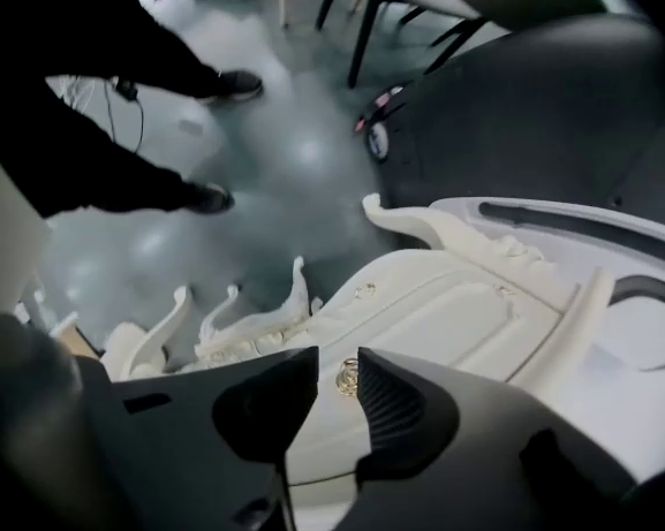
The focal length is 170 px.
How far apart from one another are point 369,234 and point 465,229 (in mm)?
551

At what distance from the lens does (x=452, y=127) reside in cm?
28.6

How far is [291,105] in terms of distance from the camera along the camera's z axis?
1.714 feet

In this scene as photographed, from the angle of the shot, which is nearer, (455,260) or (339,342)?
(339,342)

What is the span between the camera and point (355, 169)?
0.675m

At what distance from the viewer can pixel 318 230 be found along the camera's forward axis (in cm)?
74.8

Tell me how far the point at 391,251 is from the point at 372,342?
766 mm

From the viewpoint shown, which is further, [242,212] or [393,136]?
[242,212]

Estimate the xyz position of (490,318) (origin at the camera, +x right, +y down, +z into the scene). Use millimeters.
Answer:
(141, 48, 119)

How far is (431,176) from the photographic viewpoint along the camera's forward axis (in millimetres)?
431

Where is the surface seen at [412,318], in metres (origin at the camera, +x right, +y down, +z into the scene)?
(0.078, 0.052, 0.157)

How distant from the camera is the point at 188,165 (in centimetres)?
52.4

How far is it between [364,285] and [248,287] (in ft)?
2.313

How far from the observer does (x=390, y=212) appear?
515mm

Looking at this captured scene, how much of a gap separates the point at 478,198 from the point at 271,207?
27.32 inches

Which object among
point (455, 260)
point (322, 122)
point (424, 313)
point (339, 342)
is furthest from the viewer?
point (322, 122)

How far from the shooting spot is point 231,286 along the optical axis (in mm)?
736

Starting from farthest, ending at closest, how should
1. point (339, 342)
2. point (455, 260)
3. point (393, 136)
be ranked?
point (393, 136), point (455, 260), point (339, 342)

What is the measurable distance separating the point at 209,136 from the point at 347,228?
2.288ft

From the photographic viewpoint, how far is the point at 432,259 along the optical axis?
8.92 inches

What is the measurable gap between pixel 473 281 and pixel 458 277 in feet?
0.061

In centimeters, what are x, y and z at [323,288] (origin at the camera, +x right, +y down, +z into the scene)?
(-4.6, 11.5, 86.0)
